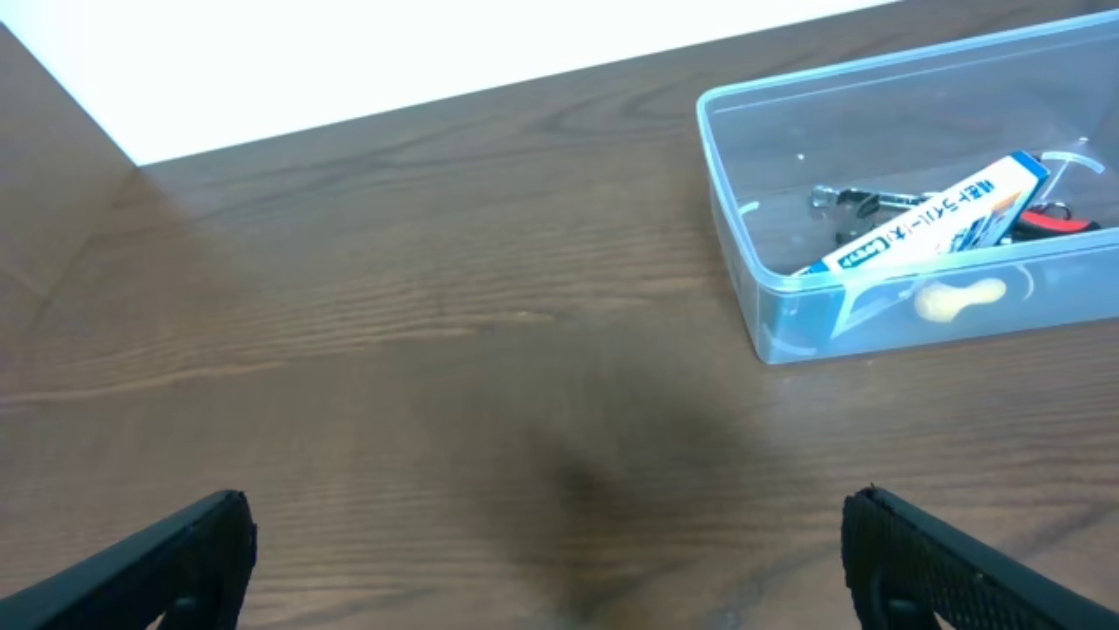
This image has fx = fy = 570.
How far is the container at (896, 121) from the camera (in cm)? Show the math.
Physical size ≈ 19.7 cm
Opposite edges: (906, 51), (954, 339)
Apparent size = √((954 - 906)² + (339 - 51)²) = 292 px
Depth = focal length · physical size / apparent size = 570 · 19.7 / 292 = 38.5 cm
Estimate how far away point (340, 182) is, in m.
0.60
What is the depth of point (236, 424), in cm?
42.6
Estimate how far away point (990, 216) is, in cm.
31.4
